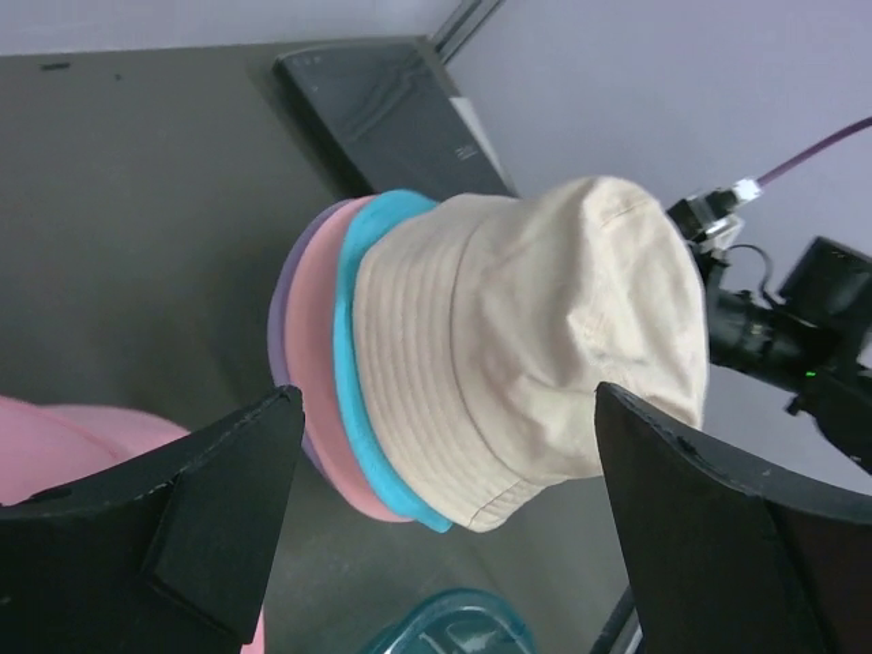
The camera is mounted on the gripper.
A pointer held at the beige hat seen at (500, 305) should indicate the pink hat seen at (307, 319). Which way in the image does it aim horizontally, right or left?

left

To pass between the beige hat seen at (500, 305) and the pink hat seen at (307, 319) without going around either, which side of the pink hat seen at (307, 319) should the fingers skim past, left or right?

right

